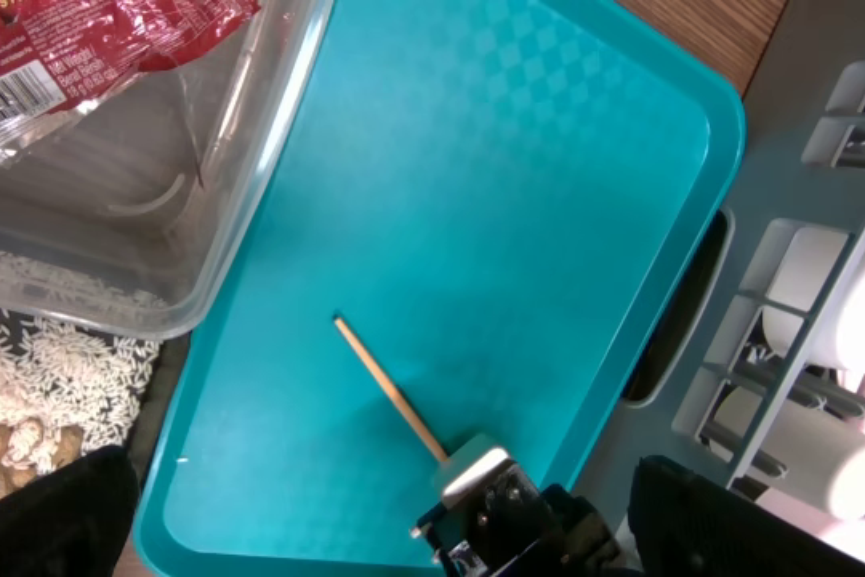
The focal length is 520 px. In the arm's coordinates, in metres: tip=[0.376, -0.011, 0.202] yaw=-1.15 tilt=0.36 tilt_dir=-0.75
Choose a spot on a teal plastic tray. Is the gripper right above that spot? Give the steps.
Teal plastic tray: pixel (508, 161)
Going straight down, the gripper lands at: (259, 238)
Offset right in the image: about 0.150 m
Offset up in the image: about 0.038 m
Image right, in the arm's axes = (cos(yaw), sin(yaw)) = (cos(-1.15), sin(-1.15)) = (0.408, -0.913)
Image up, in the arm's axes = (-sin(yaw), cos(yaw)) = (0.913, 0.408)
Move = offset right * image right + offset up * image up = 0.150 * (0.408, -0.913) + 0.038 * (0.913, 0.408) = (0.096, -0.121) m
Goal = tip + move = (0.376, -0.011) + (0.096, -0.121) = (0.472, -0.132) m
Length of the move = sqrt(0.096^2 + (-0.121)^2) = 0.154 m
Lined up (within 0.02 m)? 0.154 >= 0.02, so no
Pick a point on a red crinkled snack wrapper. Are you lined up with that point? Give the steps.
Red crinkled snack wrapper: pixel (0, 58)
Going straight down, the gripper lands at: (259, 238)
Offset right in the image: about -0.095 m
Offset up in the image: about 0.084 m
Image right, in the arm's axes = (cos(yaw), sin(yaw)) = (cos(-1.15), sin(-1.15)) = (0.408, -0.913)
Image up, in the arm's axes = (-sin(yaw), cos(yaw)) = (0.913, 0.408)
Move = offset right * image right + offset up * image up = -0.095 * (0.408, -0.913) + 0.084 * (0.913, 0.408) = (0.038, 0.121) m
Goal = tip + move = (0.376, -0.011) + (0.038, 0.121) = (0.414, 0.110) m
Length of the move = sqrt(0.038^2 + 0.121^2) = 0.127 m
Lined up (within 0.02 m)? 0.127 >= 0.02, so no
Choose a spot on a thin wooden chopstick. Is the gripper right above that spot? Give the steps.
Thin wooden chopstick: pixel (353, 338)
Going straight down, the gripper lands at: (259, 238)
Offset right in the image: about 0.051 m
Offset up in the image: about -0.065 m
Image right, in the arm's axes = (cos(yaw), sin(yaw)) = (cos(-1.15), sin(-1.15)) = (0.408, -0.913)
Image up, in the arm's axes = (-sin(yaw), cos(yaw)) = (0.913, 0.408)
Move = offset right * image right + offset up * image up = 0.051 * (0.408, -0.913) + (-0.065) * (0.913, 0.408) = (-0.039, -0.073) m
Goal = tip + move = (0.376, -0.011) + (-0.039, -0.073) = (0.337, -0.084) m
Length of the move = sqrt((-0.039)^2 + (-0.073)^2) = 0.083 m
Lined up (within 0.02 m)? 0.083 >= 0.02, so no
